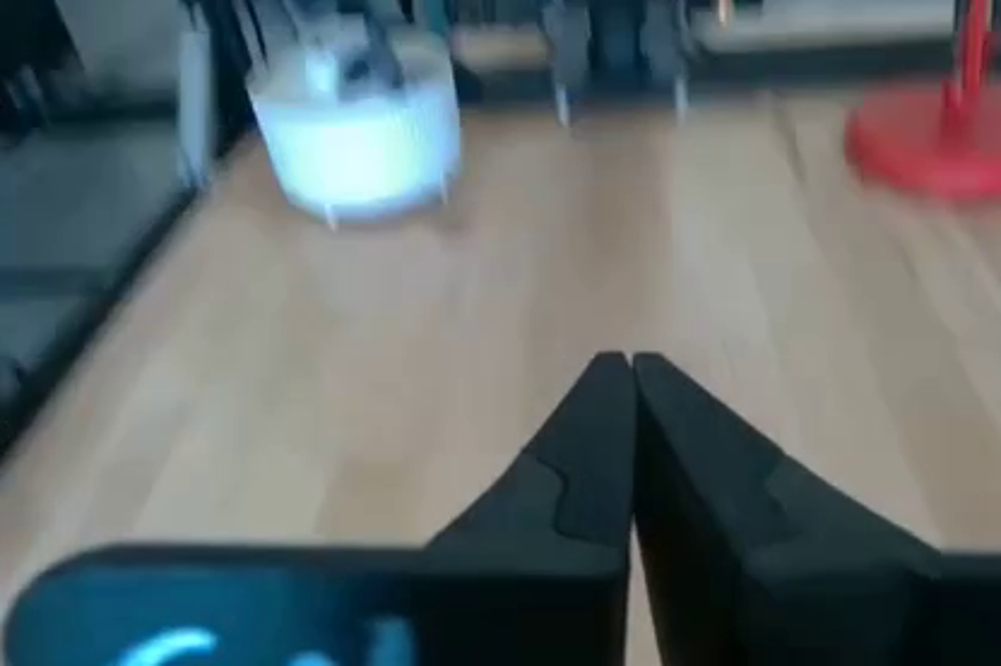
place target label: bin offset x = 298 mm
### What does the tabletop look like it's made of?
Light-coloured wood

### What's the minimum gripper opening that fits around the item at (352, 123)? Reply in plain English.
139 mm, roughly.

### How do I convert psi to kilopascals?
Multiply the psi value by about 6.895 to get kPa.

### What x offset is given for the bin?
The bin's x offset is 298 mm.

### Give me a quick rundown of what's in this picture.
A blurry view past a dark two-finger gripper onto a light wood surface, with a glowing white round object at the back left and a red round-based item at the back right.

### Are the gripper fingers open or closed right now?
Closed or nearly so, tips together

